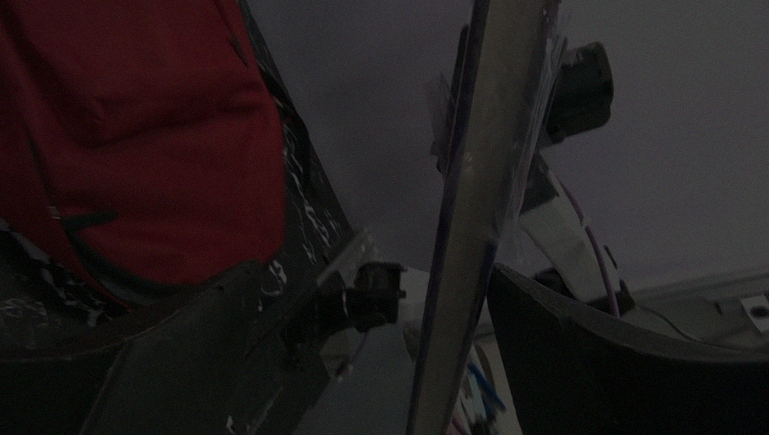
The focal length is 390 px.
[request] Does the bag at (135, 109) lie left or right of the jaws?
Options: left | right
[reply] left
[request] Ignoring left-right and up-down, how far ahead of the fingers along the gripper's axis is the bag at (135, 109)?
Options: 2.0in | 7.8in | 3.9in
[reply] 7.8in
